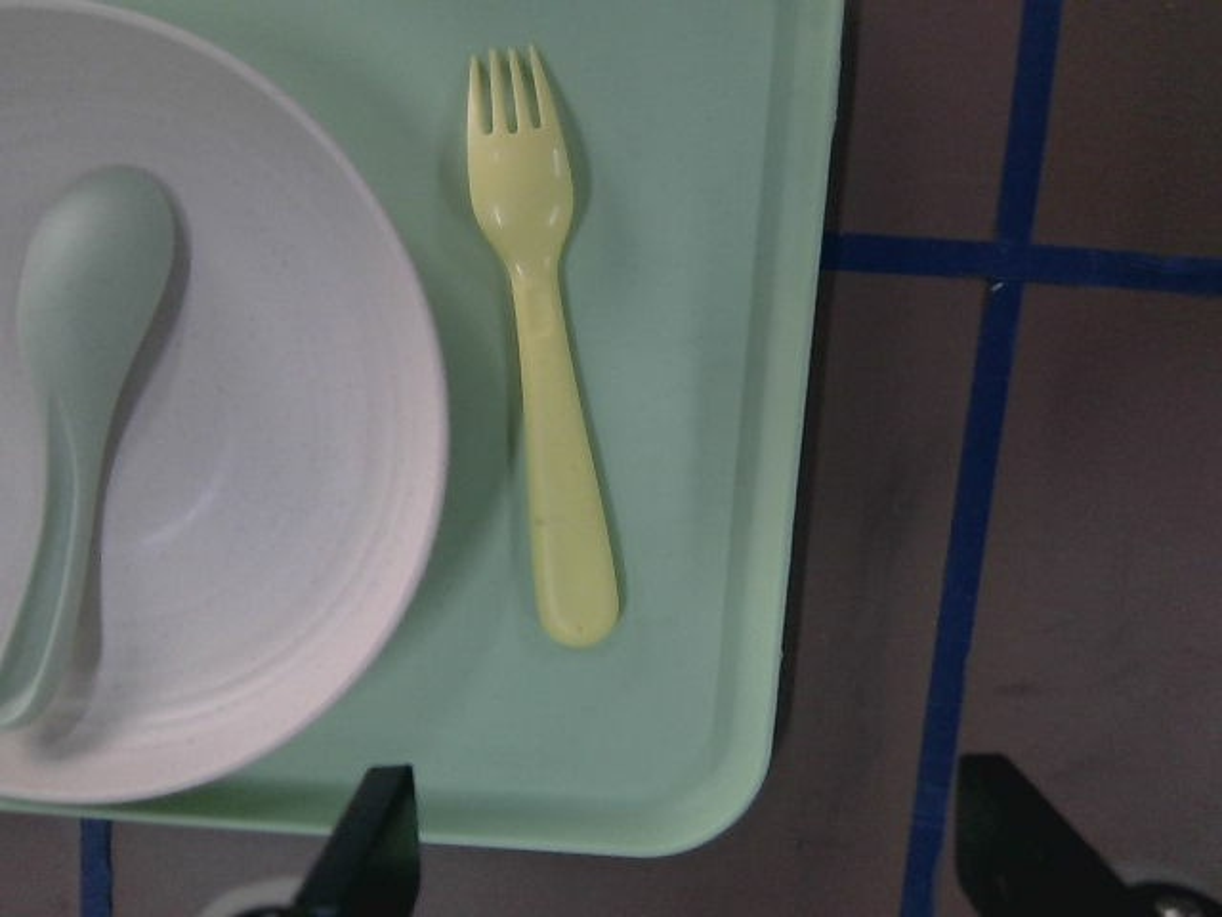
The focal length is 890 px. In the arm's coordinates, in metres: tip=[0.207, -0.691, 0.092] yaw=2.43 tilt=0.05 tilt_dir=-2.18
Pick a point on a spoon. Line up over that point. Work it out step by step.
Spoon: pixel (96, 276)
Going straight down, the gripper lands at: (662, 653)
Offset right in the picture ~ -0.139 m
Offset up in the picture ~ 0.105 m
Picture right, in the arm's axes = (cos(yaw), sin(yaw)) = (cos(2.43), sin(2.43)) = (-0.757, 0.653)
Picture up, in the arm's axes = (-sin(yaw), cos(yaw)) = (-0.653, -0.757)
Move = offset right * picture right + offset up * picture up = -0.139 * (-0.757, 0.653) + 0.105 * (-0.653, -0.757) = (0.037, -0.170) m
Goal = tip + move = (0.207, -0.691) + (0.037, -0.170) = (0.244, -0.861) m
Distance to move = sqrt(0.037**2 + (-0.170)**2) = 0.174 m
Already lined up (within 0.02 m)? 0.174 >= 0.02, so no
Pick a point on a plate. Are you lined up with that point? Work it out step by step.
Plate: pixel (273, 505)
Going straight down, the gripper lands at: (662, 653)
Offset right in the picture ~ -0.104 m
Offset up in the picture ~ 0.045 m
Picture right, in the arm's axes = (cos(yaw), sin(yaw)) = (cos(2.43), sin(2.43)) = (-0.757, 0.653)
Picture up, in the arm's axes = (-sin(yaw), cos(yaw)) = (-0.653, -0.757)
Move = offset right * picture right + offset up * picture up = -0.104 * (-0.757, 0.653) + 0.045 * (-0.653, -0.757) = (0.049, -0.102) m
Goal = tip + move = (0.207, -0.691) + (0.049, -0.102) = (0.256, -0.793) m
Distance to move = sqrt(0.049**2 + (-0.102)**2) = 0.113 m
Lined up (within 0.02 m)? 0.113 >= 0.02, so no
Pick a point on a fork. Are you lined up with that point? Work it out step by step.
Fork: pixel (520, 176)
Going straight down, the gripper lands at: (662, 653)
Offset right in the picture ~ -0.034 m
Offset up in the picture ~ 0.128 m
Picture right, in the arm's axes = (cos(yaw), sin(yaw)) = (cos(2.43), sin(2.43)) = (-0.757, 0.653)
Picture up, in the arm's axes = (-sin(yaw), cos(yaw)) = (-0.653, -0.757)
Move = offset right * picture right + offset up * picture up = -0.034 * (-0.757, 0.653) + 0.128 * (-0.653, -0.757) = (-0.058, -0.119) m
Goal = tip + move = (0.207, -0.691) + (-0.058, -0.119) = (0.149, -0.810) m
Distance to move = sqrt((-0.058)**2 + (-0.119)**2) = 0.132 m
Lined up (within 0.02 m)? 0.132 >= 0.02, so no
